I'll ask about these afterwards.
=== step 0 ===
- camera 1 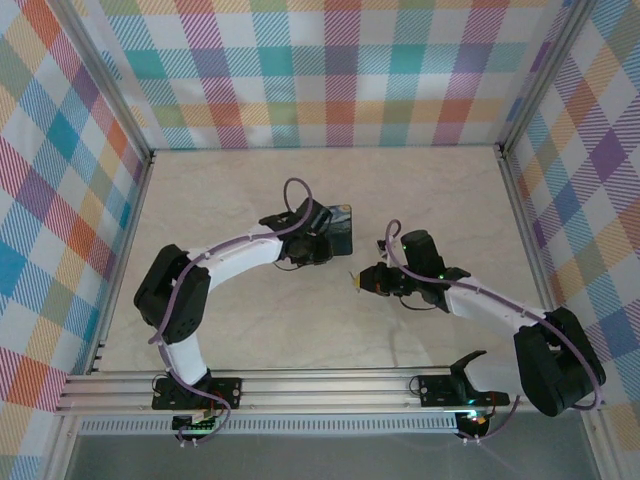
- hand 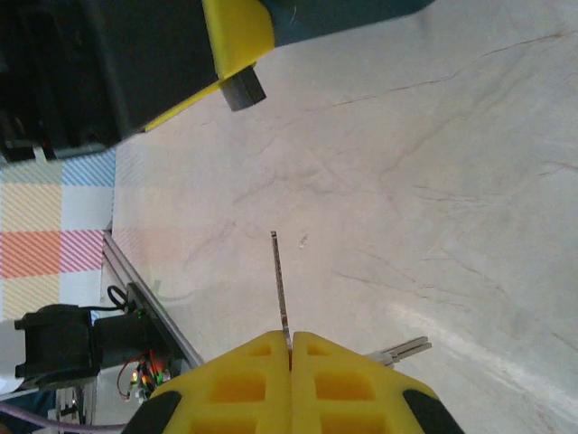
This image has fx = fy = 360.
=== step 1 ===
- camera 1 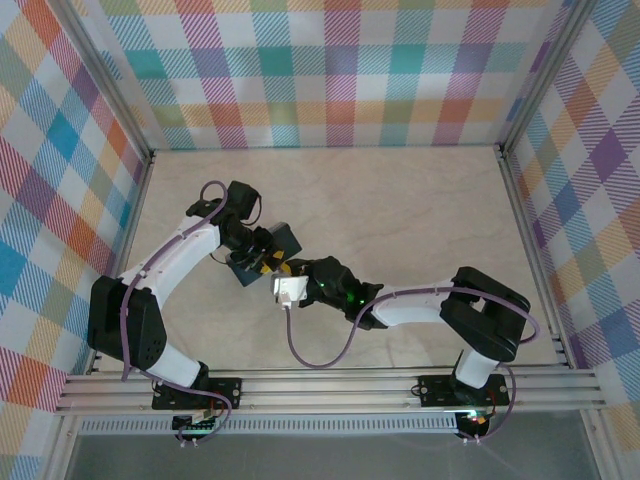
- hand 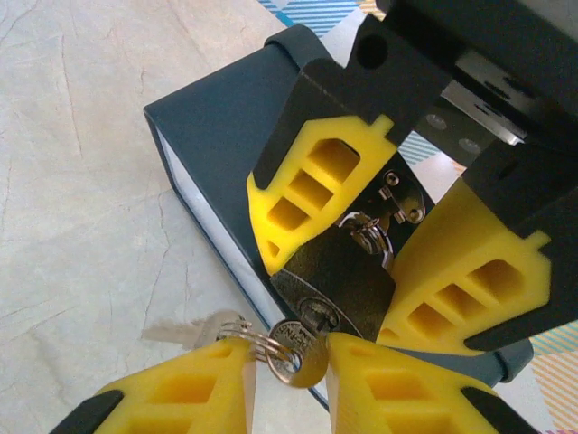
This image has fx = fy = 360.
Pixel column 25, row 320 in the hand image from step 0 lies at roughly thirty-eight centimetres from the camera.
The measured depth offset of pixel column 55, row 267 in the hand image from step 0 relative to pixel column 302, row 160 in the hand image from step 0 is forty-four centimetres.
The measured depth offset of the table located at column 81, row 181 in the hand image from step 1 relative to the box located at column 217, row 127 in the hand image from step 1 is six centimetres.
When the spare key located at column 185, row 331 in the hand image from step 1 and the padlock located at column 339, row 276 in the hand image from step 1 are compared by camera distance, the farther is the spare key.
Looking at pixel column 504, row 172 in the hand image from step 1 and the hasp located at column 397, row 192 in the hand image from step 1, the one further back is the hasp located at column 397, row 192 in the hand image from step 1.
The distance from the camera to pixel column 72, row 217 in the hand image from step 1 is nineteen centimetres.
